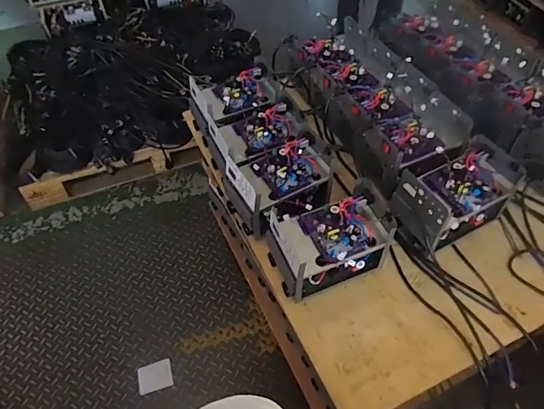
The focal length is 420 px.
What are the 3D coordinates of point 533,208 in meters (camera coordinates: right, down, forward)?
(0.665, 0.011, 1.059)

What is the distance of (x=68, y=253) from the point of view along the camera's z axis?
5.283 feet

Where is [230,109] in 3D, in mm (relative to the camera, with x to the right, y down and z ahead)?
(-117, -271, 1193)

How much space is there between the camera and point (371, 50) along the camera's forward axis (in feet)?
4.319

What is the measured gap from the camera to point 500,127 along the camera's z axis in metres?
1.134

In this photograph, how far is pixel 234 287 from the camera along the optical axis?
1.559m

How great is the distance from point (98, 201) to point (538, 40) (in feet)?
7.701

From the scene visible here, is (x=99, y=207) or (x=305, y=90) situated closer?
(x=305, y=90)

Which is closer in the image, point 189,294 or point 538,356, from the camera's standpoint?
point 538,356

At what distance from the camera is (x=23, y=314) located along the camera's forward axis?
1.472 m

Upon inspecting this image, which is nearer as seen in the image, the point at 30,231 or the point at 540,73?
the point at 540,73

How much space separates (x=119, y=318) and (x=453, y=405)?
1103mm

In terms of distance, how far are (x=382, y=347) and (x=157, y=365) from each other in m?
0.810

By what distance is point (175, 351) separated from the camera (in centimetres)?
141.7

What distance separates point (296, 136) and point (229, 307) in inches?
28.65

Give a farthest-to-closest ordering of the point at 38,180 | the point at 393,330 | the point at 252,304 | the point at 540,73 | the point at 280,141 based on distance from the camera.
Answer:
the point at 38,180, the point at 252,304, the point at 540,73, the point at 280,141, the point at 393,330

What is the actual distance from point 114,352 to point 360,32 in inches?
52.91

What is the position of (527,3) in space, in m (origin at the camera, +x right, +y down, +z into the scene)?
(1.339, -1.053, 2.190)

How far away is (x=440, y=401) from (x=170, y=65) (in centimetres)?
162.8

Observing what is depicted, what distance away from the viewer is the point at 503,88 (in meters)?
1.134

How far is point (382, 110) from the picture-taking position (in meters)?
1.146

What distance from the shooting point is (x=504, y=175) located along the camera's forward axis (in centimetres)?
95.9

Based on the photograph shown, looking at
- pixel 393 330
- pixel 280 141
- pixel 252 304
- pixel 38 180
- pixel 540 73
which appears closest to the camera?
pixel 393 330
